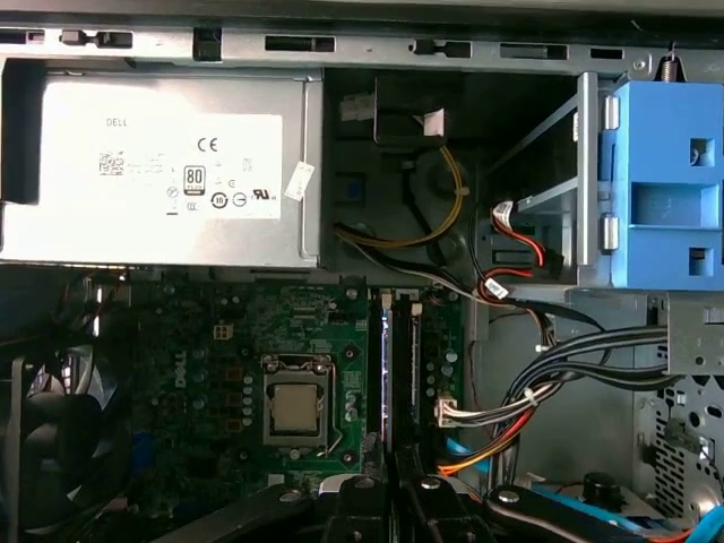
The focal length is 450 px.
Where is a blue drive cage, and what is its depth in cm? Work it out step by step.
Location: (662, 158)
Edge pixels: (661, 83), (661, 289)
Apparent size = 289 − 83 = 206 px
Real size ≈ 8.0 cm
Distance from the camera = focal length × real size / apparent size = 450 × 8.0 / 206 = 17.5 cm
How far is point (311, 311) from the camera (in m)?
0.325
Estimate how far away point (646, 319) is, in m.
0.284
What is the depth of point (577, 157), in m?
0.183
